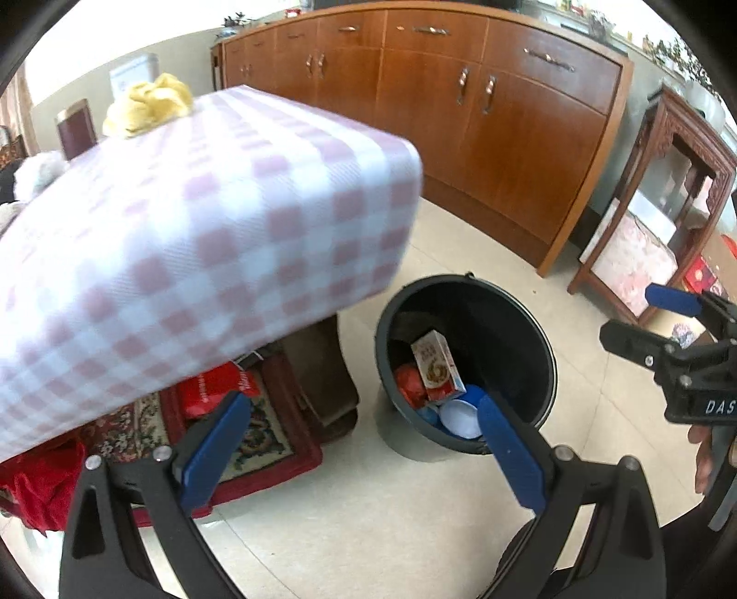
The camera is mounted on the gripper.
For the spot at pixel column 542, row 264 and the spot at pixel column 180, row 235, which is farther from the camera? It would be the spot at pixel column 542, row 264.
depth from camera for the spot at pixel column 462, row 325 The spot at pixel column 462, row 325 sits about 43.3 cm away.
Work out how far the spot at pixel column 364, row 323 is from the camera's viewpoint. I'd say 60.8 cm.
The spot at pixel column 301, row 546 and the spot at pixel column 356, row 232: which is further from the camera? The spot at pixel column 301, row 546 sits farther back.
how far is it the spot at pixel column 180, row 235 to the spot at pixel column 542, row 264 Straight line: 92.9 cm.
